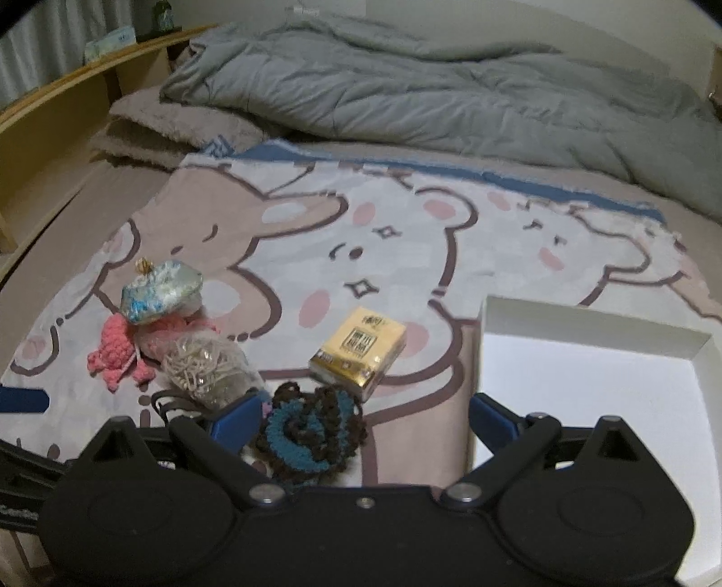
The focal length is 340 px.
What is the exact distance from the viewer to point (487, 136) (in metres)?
0.594

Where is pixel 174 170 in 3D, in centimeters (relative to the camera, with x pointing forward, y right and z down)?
(59.4, -42.3, -31.2)

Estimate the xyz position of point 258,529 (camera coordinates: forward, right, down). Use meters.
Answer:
(0.046, -0.018, 0.036)

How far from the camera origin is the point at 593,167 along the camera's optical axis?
584mm

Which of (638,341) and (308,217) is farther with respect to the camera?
(308,217)

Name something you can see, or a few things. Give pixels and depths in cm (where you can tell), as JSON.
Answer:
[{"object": "yellow tissue packet", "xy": [359, 350], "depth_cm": 27.3}, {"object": "brown-and-teal crocheted scrunchie", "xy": [312, 434], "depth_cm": 20.7}, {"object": "wooden headboard shelf", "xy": [68, 100]}, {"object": "rumpled grey duvet", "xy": [429, 90], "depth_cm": 61.2}, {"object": "cartoon-bear blanket", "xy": [384, 253], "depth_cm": 38.7}, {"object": "open white box", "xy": [587, 384], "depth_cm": 26.7}]

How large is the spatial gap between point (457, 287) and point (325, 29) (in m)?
0.828

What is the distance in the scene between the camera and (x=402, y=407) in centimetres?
26.3

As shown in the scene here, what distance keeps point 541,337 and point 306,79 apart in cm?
65.0

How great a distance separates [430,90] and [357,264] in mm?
520

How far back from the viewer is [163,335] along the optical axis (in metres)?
0.272

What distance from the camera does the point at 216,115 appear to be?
0.568 meters

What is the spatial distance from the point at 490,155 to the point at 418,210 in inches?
11.99

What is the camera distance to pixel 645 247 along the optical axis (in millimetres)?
402

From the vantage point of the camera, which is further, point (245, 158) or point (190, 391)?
point (245, 158)

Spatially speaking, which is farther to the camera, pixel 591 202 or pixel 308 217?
pixel 591 202

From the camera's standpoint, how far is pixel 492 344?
300 mm

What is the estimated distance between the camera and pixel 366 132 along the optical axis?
619 mm
